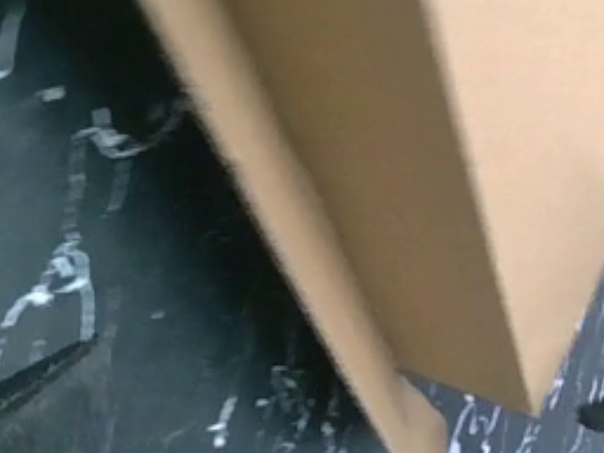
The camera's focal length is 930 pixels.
The camera is separated from pixel (340, 395) by 34.5 centimeters.
Of pixel (461, 20) and pixel (595, 213), the more remote from the camera is pixel (595, 213).
Of pixel (286, 140) and pixel (279, 1), the one in front from the camera's view is pixel (279, 1).
Pixel (279, 1) and pixel (227, 10) are 1.7 centimeters apart.
The distance from the camera to pixel (520, 22) is 23.3 centimeters.
The estimated distance from pixel (286, 140) to pixel (461, 20) is 7.1 centimeters.
Measured in 3D, the distance from pixel (595, 213) to pixel (340, 395) is 11.6 centimeters.
